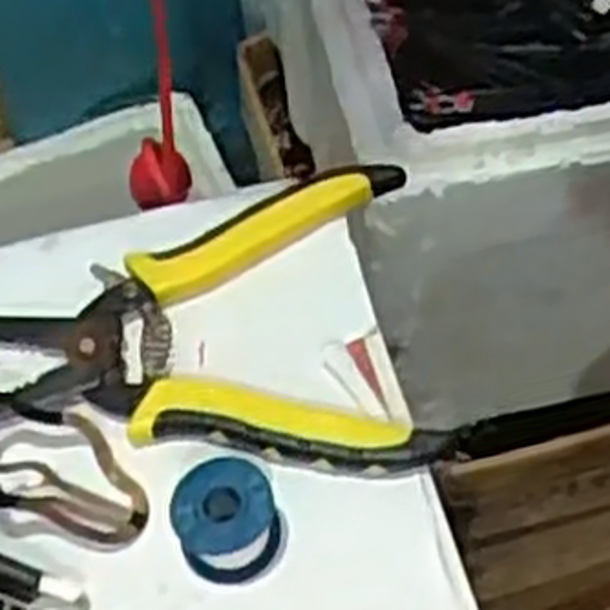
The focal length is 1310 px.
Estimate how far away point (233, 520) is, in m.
0.386
